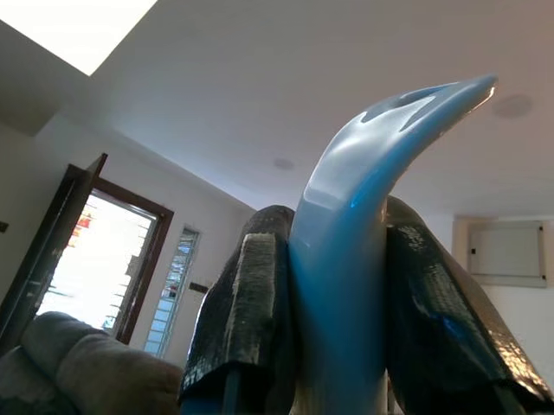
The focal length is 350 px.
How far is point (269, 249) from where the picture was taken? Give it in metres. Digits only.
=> 0.071
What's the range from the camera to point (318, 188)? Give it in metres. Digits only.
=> 0.071
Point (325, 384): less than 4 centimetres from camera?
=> No.
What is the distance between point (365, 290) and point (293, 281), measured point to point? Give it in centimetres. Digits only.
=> 1.4
